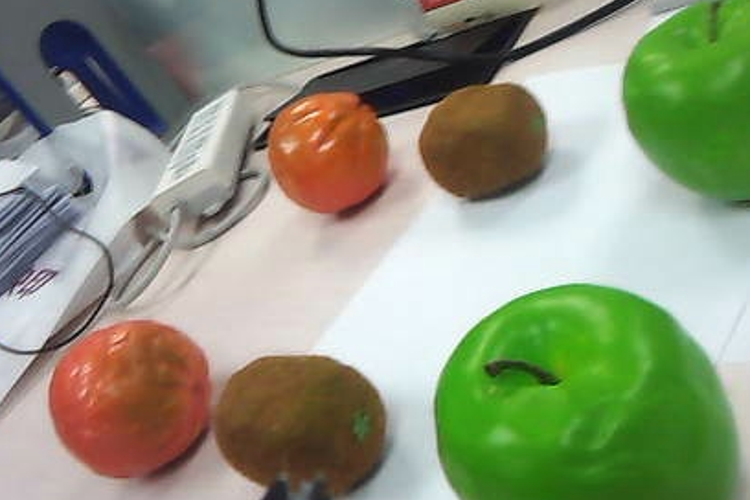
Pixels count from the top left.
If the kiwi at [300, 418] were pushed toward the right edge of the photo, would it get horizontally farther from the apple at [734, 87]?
No
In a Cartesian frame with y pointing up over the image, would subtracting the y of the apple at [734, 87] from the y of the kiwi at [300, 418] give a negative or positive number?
Negative
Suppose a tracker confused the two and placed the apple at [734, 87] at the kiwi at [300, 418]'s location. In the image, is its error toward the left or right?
Left
